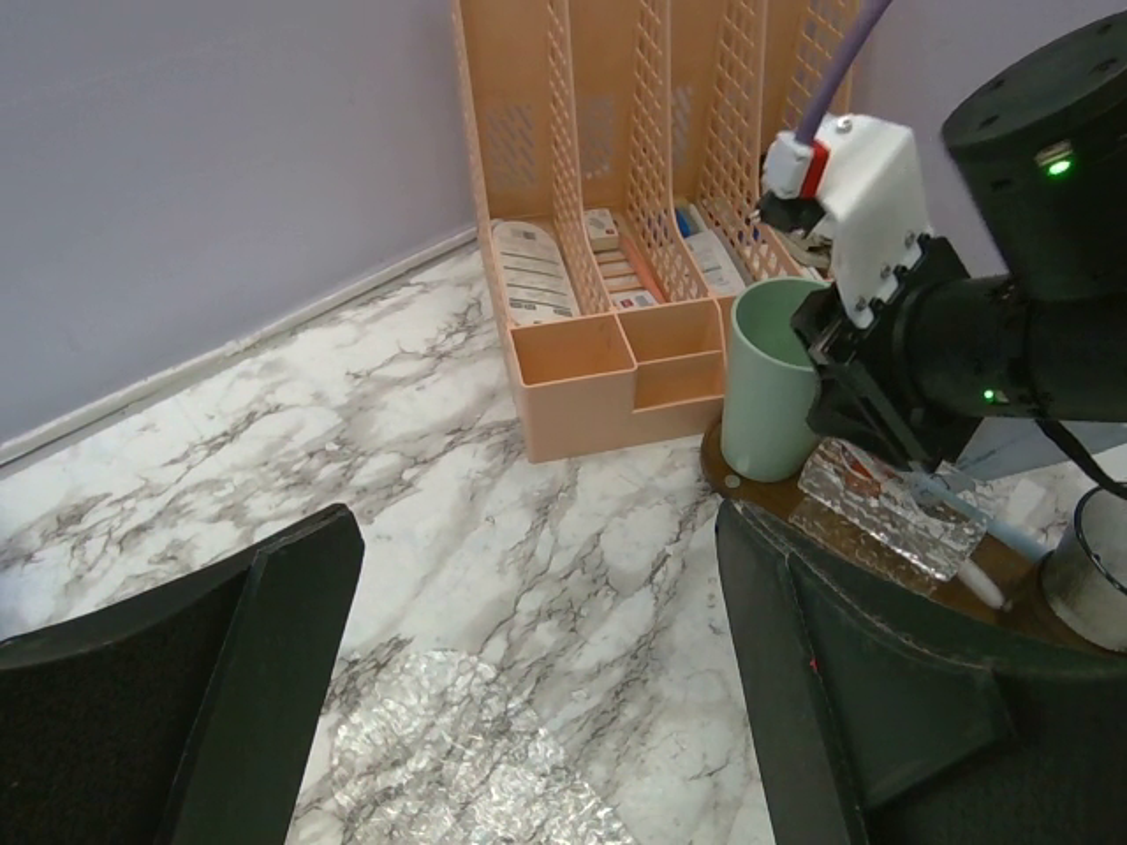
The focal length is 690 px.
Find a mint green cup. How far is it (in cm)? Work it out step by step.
Position in the image: (768, 440)
Endpoints: (767, 481), (779, 279)
Apparent span = sqrt((779 - 767)**2 + (481 - 279)**2) = 202 px
True span ~ 14.0 cm
Depth = focal length * true span / apparent span = 690 * 14.0 / 202 = 47.8 cm
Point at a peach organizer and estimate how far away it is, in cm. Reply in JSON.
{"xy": [627, 106], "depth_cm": 66.3}
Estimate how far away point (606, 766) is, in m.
0.400
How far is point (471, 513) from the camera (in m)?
0.515
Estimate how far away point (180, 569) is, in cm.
48.5
